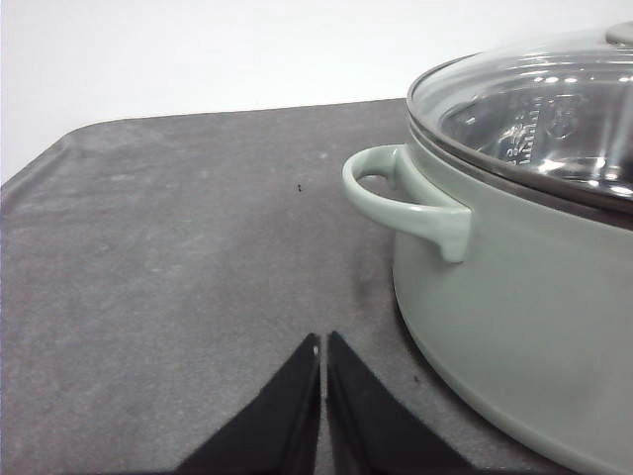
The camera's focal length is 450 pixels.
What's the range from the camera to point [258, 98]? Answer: 71.8 cm
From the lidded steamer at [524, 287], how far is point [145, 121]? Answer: 69.8 cm
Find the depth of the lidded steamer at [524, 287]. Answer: 16.3 cm
